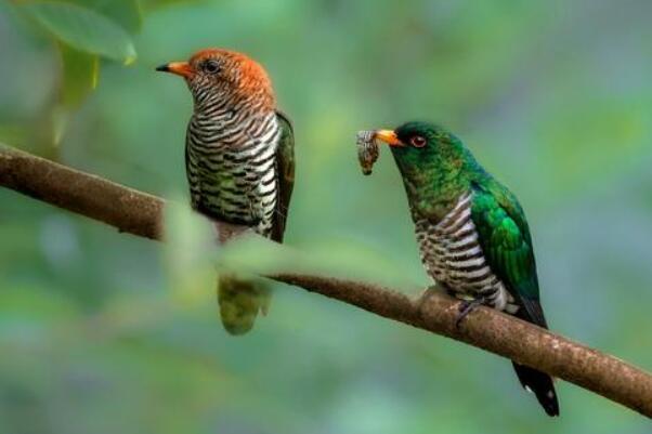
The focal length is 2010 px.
> As seen in the photo, which lies farther from the camera: pixel (17, 356) or the bird seen at (470, 232)?
bird seen at (470, 232)
> What's the range from the camera to pixel (288, 259) in cm? Just the number.
49.9
> I need to know if pixel (252, 207) is closer than 40 cm to the camera.
Nope.
> How far is pixel (17, 356) to the bird seen at (470, 232) in cm? Just the number.
49.3
> For this image, determine the depth of pixel (7, 265). Measure in cm. Just the number.
52.4
> Pixel (288, 259) is how far from pixel (252, 207) in cm? Just the number.
50.4
